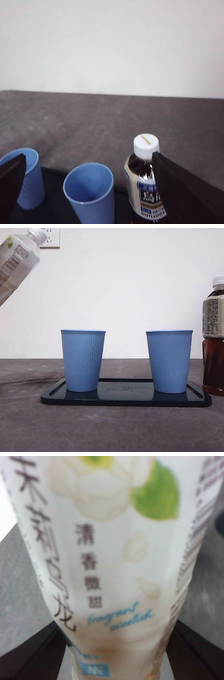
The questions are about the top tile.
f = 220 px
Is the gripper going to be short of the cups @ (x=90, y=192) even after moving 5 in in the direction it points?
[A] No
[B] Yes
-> B
